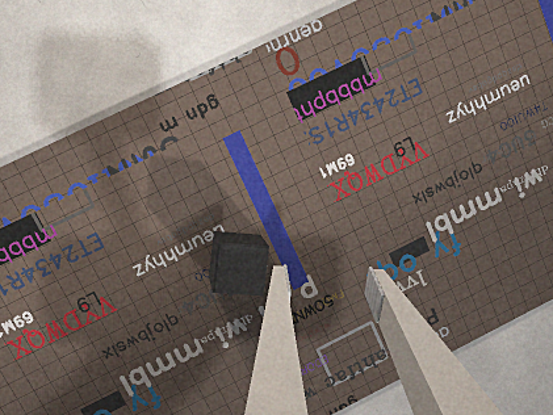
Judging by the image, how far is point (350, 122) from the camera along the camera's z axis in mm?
273

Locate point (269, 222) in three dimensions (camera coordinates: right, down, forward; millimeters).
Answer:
(-4, 8, 273)

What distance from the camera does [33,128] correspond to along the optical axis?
23.6 cm

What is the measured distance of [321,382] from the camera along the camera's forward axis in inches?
11.76

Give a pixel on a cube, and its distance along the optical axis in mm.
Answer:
[238, 263], 244 mm

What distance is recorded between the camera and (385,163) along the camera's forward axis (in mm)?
282

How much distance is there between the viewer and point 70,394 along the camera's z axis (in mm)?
265

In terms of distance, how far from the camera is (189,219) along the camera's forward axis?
0.26 m

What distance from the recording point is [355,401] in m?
0.31

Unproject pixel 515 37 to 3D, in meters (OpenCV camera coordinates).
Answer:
(0.142, -0.103, 0.285)

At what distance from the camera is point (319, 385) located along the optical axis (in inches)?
11.77
